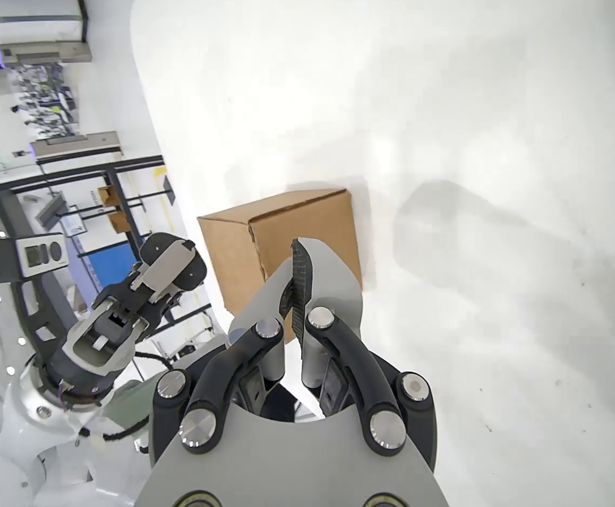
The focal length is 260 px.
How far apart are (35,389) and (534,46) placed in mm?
359

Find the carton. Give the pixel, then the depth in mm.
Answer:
(309, 217), 165 mm

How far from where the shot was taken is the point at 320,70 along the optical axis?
16.3 centimetres

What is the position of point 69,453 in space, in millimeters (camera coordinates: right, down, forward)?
(-223, 188, 222)

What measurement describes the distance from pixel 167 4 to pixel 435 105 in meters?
0.33

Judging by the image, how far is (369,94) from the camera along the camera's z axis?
14.6cm

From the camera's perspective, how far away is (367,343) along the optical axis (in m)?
0.23

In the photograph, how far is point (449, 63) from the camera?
0.11m

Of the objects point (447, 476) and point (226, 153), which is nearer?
point (447, 476)

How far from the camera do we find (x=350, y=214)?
7.26 inches

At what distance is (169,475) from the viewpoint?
0.05 metres

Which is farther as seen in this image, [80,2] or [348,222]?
[80,2]

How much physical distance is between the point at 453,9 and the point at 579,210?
0.325 ft

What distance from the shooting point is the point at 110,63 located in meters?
2.77

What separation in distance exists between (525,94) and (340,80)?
99mm

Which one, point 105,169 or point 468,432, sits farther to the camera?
point 105,169

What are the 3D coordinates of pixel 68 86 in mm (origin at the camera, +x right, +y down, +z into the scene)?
(-3709, -2583, 3730)

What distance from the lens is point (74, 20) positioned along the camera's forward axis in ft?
8.92
